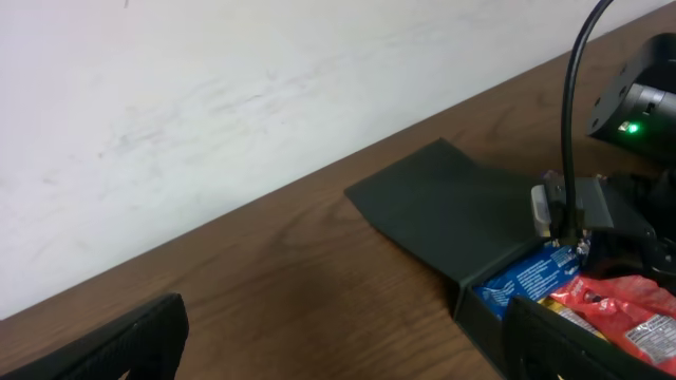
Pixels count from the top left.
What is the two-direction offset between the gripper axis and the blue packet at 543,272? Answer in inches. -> Go 8.3 in right and 6.3 in down.
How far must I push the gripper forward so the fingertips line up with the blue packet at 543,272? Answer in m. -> Around 0.210 m forward.
